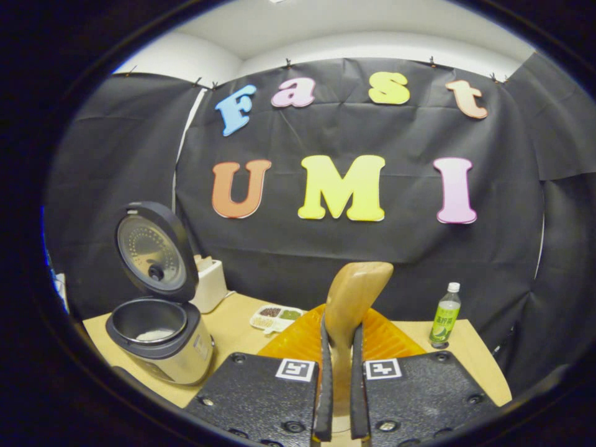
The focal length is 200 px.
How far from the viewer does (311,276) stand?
32.38 inches

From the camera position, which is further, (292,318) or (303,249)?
(303,249)

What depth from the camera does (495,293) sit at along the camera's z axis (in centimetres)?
47.0

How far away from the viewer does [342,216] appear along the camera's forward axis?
794 millimetres

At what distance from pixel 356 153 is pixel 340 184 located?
0.173 metres

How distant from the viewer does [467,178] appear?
564 millimetres

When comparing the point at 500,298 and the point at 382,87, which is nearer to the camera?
the point at 500,298

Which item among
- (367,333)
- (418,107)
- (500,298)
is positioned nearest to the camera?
(367,333)

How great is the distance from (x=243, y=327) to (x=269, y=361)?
608mm

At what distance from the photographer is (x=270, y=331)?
0.523 meters

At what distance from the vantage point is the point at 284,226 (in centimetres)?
86.4

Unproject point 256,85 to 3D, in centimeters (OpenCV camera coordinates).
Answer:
(-32.2, -96.1, 93.6)

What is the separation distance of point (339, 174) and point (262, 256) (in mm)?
533

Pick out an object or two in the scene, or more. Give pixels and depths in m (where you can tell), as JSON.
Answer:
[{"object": "small divided dish", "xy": [275, 315], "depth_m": 0.621}, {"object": "pale boxy appliance", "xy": [210, 282], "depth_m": 0.658}, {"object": "rice cooker", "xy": [157, 338]}, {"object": "green-labelled bottle", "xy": [446, 316], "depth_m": 0.344}, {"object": "wooden spoon", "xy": [351, 298], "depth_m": 0.096}]

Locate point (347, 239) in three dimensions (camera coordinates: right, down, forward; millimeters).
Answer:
(200, 76, 780)

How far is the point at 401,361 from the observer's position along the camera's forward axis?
55 mm

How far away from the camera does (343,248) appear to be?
786mm

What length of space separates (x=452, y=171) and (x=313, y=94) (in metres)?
0.790
